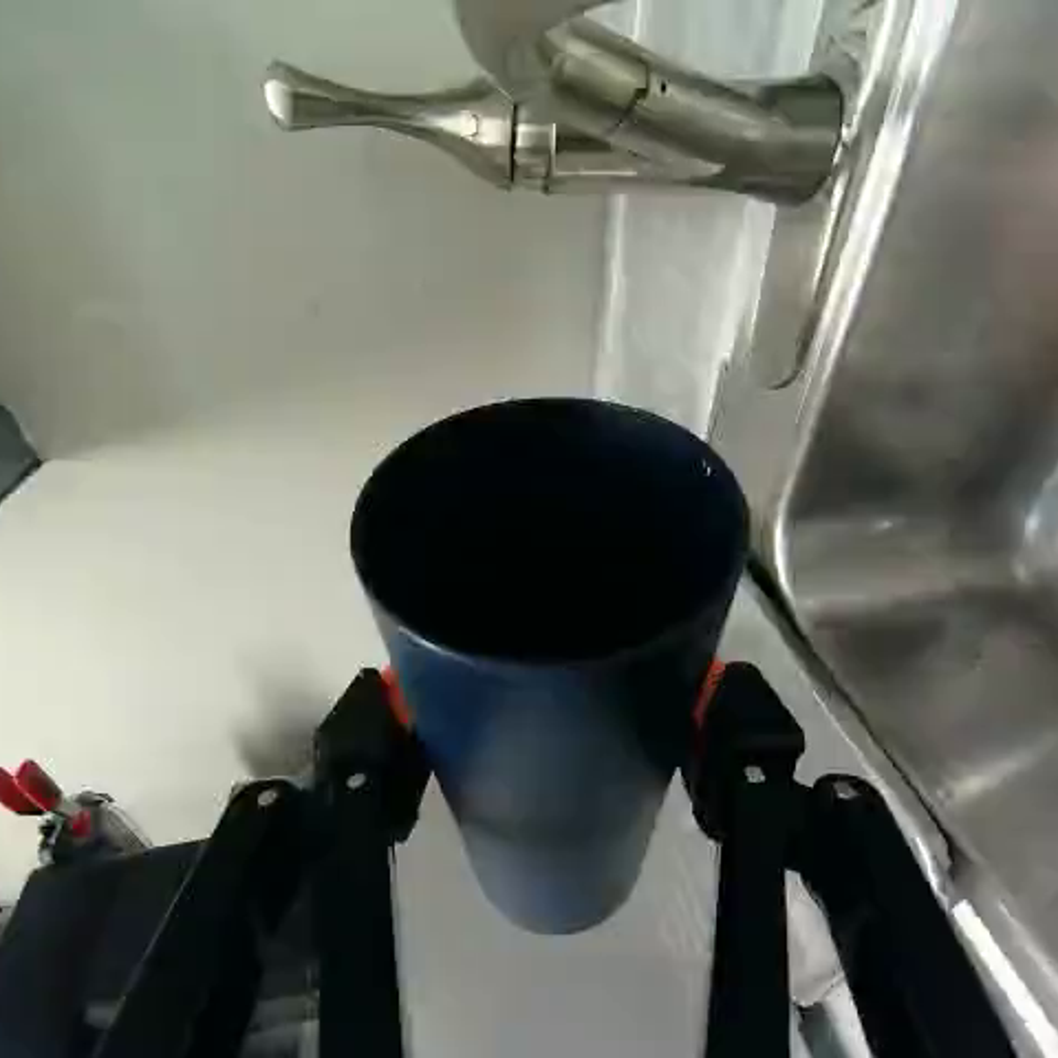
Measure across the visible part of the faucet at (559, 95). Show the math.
True span ~ 25.9 cm
Opposite edges: (265, 82), (844, 109)
Apparent span = sqrt((844 - 265)**2 + (109 - 82)**2) = 580 px
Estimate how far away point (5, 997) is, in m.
0.384
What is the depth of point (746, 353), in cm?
38.4
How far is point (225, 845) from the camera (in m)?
0.109
